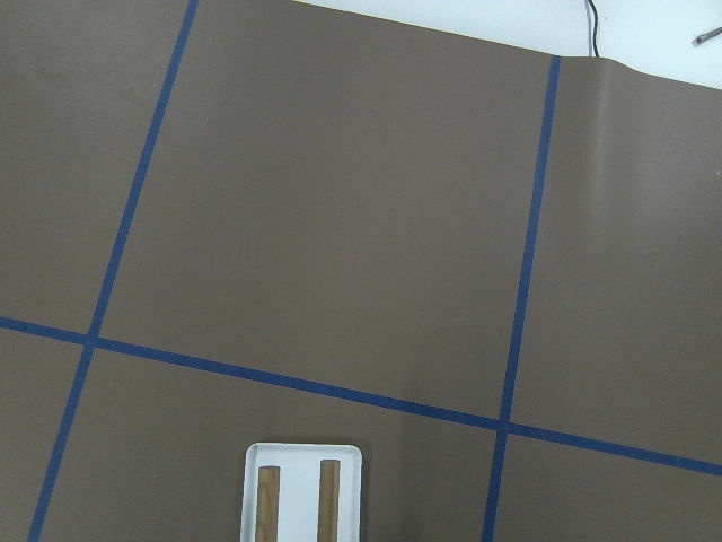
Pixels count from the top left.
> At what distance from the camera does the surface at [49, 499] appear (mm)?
Approximately 475 millimeters.
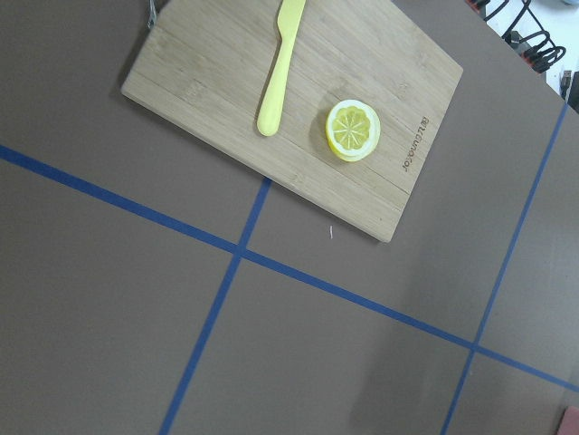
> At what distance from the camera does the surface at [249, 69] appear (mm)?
Approximately 409 millimeters.
